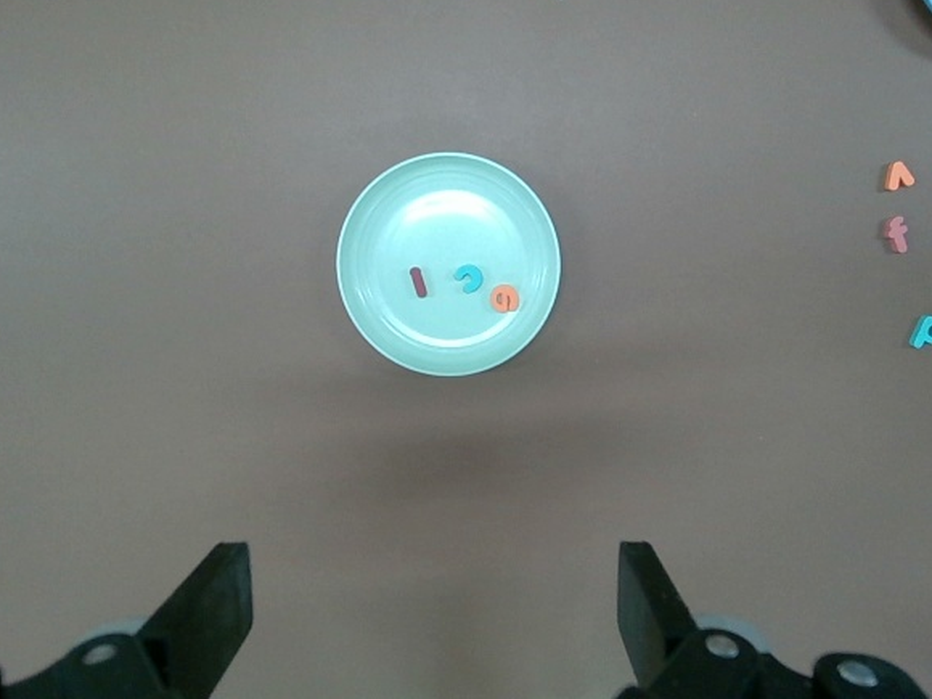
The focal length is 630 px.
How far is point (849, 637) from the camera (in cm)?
62.5
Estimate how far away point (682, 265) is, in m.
0.571
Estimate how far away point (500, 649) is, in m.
0.631
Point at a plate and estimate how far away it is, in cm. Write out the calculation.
Pixel: (447, 261)
Edge pixels: (336, 264), (560, 264)
Apparent size = 560 − 336 = 224 px
Real size ≈ 19.8 cm
Depth = focal length × real size ÷ apparent size = 630 × 19.8 ÷ 224 = 55.7 cm
